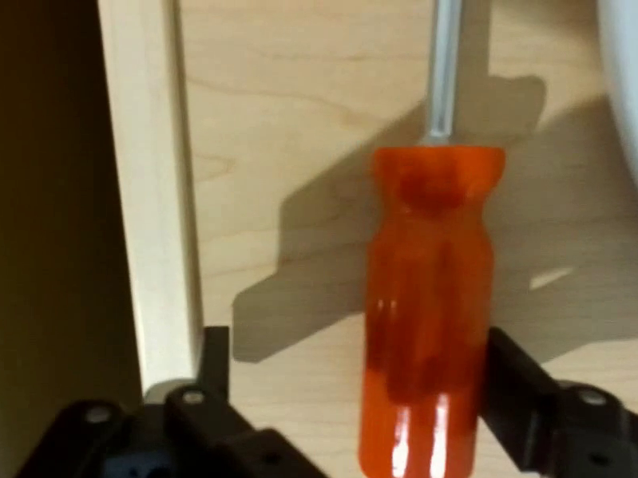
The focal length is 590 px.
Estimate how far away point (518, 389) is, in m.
0.137
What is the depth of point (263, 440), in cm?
9.9
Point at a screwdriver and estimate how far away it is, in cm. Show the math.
Pixel: (430, 264)
Edges: (372, 239), (490, 245)
Apparent size = √((490 - 372)² + (245 - 239)²) = 118 px
Real size ≈ 2.7 cm
Distance = focal length · real size / apparent size = 590 · 2.7 / 118 = 13.5 cm
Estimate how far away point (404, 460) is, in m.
0.146
